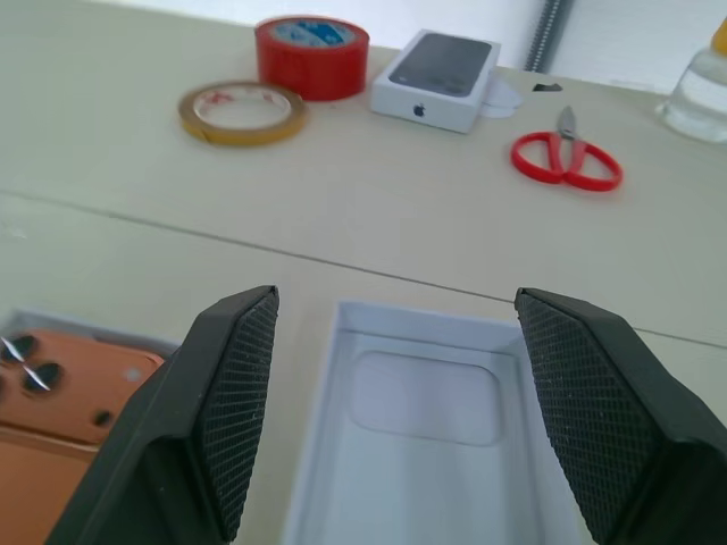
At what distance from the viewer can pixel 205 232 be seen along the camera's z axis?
28.0 centimetres

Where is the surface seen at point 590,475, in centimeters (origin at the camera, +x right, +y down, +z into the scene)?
(3.7, 3.2, 7.1)

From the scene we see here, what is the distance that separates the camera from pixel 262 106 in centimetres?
40.3

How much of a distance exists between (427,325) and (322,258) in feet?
0.27

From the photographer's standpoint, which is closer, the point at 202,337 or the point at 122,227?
the point at 202,337

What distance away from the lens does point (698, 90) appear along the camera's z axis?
0.43 metres

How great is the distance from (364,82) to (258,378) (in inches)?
16.63

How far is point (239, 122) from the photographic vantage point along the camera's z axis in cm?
37.9

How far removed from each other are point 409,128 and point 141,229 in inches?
9.48

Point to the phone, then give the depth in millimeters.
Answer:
(56, 397), 169 millimeters

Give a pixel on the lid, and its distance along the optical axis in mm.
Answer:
(426,397), 207 mm

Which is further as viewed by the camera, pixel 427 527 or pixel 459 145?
pixel 459 145

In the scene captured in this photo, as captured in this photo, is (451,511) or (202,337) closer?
(202,337)

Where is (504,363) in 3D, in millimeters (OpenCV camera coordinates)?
(72, 44, 219)

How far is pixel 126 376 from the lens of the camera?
0.18 metres

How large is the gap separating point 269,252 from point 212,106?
0.664ft

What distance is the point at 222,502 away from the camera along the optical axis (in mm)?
65

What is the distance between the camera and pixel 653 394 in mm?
61

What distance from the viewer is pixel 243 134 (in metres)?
0.35
